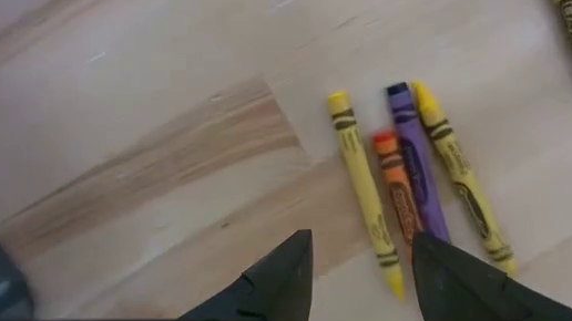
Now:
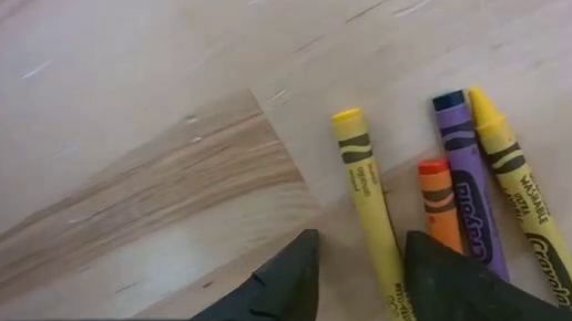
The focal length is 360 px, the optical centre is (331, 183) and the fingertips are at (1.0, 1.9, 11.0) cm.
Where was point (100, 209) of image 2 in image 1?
[143, 167]
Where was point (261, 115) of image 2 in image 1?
[270, 95]
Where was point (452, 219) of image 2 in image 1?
[401, 173]
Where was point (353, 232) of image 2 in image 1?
[339, 181]
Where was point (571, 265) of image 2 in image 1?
[484, 203]
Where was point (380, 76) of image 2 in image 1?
[355, 69]
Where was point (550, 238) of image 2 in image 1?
[469, 185]
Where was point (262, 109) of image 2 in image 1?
[271, 90]
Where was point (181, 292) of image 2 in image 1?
[203, 231]
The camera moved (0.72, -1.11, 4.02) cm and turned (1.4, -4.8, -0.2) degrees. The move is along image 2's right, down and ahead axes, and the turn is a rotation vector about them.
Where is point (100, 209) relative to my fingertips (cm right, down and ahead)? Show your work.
Same point in image 1: (143, 167)
Lens distortion: small
Without the rotation = (143, 167) rotated by (-1.4, 4.8, 0.2) degrees = (180, 176)
Parallax in x = 180 − 100 = 80 px
Pixels from centre = 180 − 331 = -151 px
Depth = (focal length × move right − pixels from centre × move ahead) ÷ parallax = (360 × 0.72 − (-151) × 4.02) ÷ 80 = (259.2 − (-607.02)) ÷ 80 = 866.22 ÷ 80 = 10.8 cm
Right of the camera = (x − centre x) × depth ÷ focal length = (100 − 331) × 10.8 ÷ 360 = -6.9 cm
Down from the camera = (y − centre y) × depth ÷ focal length = (209 − 183) × 10.8 ÷ 360 = 0.8 cm
Offset = (right, down, depth) − fingertips = (-6.9, 0.8, 10.8) − (1.0, 1.9, 11.0) = (-7.9, -1.1, -0.2) cm
If I closed now, would that point be between the fingertips? no
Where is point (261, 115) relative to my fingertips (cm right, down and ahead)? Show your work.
Same point in image 1: (270, 95)
Lens distortion: small
Without the rotation = (270, 95) rotated by (-1.4, 4.8, 0.2) degrees = (301, 105)
Parallax in x = 301 − 261 = 40 px
Pixels from centre = 301 − 331 = -30 px
Depth = (focal length × move right − pixels from centre × move ahead) ÷ parallax = (360 × 0.72 − (-30) × 4.02) ÷ 40 = (259.2 − (-120.6)) ÷ 40 = 379.8 ÷ 40 = 9.5 cm
Right of the camera = (x − centre x) × depth ÷ focal length = (261 − 331) × 9.5 ÷ 360 = -1.8 cm
Down from the camera = (y − centre y) × depth ÷ focal length = (115 − 183) × 9.5 ÷ 360 = -1.8 cm
Offset = (right, down, depth) − fingertips = (-1.8, -1.8, 9.5) − (1.0, 1.9, 11.0) = (-2.8, -3.7, -1.5) cm
If I closed now, would that point be between the fingertips? no
